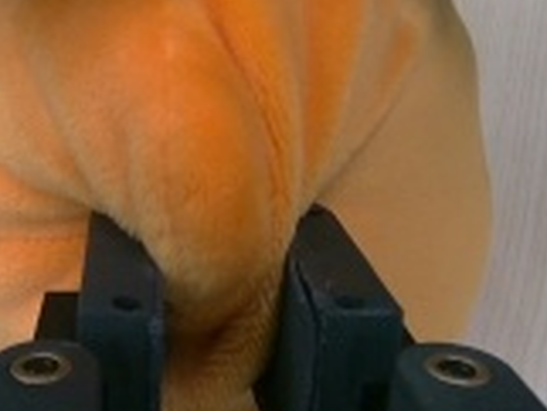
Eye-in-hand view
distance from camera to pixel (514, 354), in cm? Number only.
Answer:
19.3
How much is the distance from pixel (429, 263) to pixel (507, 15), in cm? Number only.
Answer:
14.9
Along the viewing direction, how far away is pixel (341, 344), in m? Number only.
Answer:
0.078
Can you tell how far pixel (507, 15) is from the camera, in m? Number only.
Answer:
0.253
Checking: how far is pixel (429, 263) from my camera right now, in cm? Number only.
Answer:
13.1
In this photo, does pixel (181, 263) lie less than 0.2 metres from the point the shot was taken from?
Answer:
Yes.
